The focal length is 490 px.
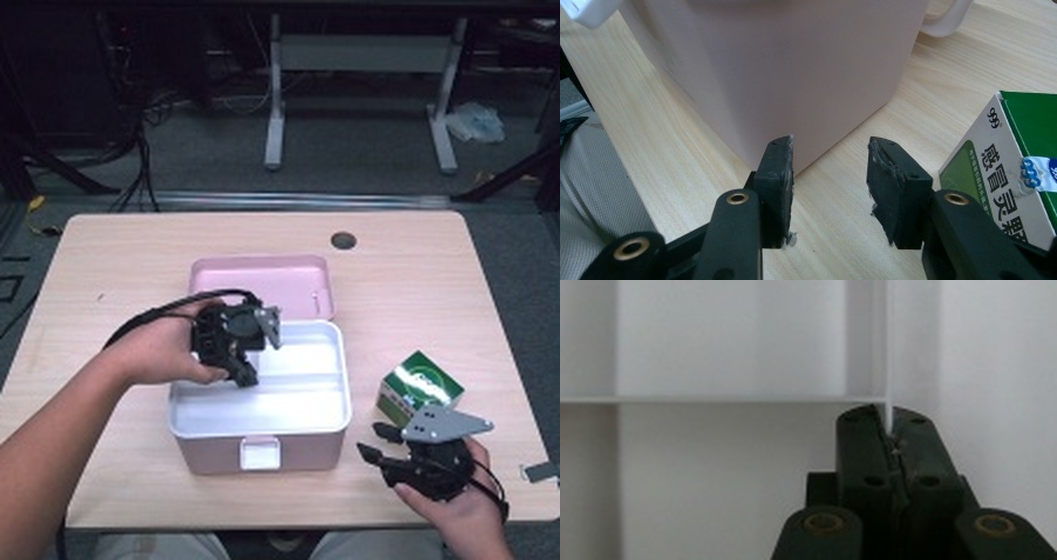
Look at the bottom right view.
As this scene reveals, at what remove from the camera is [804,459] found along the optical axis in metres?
0.19

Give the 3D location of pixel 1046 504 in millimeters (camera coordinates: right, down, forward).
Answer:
(91, 32, 181)

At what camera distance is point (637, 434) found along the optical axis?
192mm

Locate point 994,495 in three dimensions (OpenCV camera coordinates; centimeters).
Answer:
(7.1, 2.9, 18.2)

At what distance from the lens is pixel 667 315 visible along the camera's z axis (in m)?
0.19

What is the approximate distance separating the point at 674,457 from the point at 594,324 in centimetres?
6.0

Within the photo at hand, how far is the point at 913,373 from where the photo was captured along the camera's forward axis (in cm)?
18.3

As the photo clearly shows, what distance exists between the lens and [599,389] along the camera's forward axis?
0.19 m

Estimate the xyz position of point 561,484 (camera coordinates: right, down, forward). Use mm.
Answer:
(-94, 25, 192)

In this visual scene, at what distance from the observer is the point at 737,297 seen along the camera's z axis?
18.9cm

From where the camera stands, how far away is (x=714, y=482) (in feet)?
0.62

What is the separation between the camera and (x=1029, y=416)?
0.595 feet

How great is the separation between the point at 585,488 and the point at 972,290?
0.545 ft

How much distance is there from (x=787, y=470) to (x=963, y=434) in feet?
0.22

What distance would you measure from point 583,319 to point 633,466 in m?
0.06

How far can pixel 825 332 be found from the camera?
18.6 cm

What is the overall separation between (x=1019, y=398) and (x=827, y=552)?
5.49 inches

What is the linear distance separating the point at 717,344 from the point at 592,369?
49 mm
